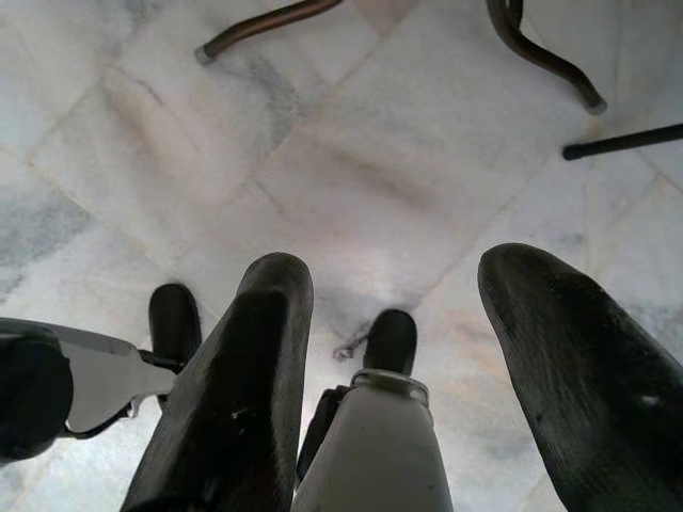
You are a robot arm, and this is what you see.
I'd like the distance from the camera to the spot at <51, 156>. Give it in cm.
65.2cm
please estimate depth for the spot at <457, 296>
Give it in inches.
25.5in
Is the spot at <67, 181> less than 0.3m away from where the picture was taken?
nope
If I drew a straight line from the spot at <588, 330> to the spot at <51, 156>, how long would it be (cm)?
77.5cm
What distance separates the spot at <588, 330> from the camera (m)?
0.064m
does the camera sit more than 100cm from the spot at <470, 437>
nope
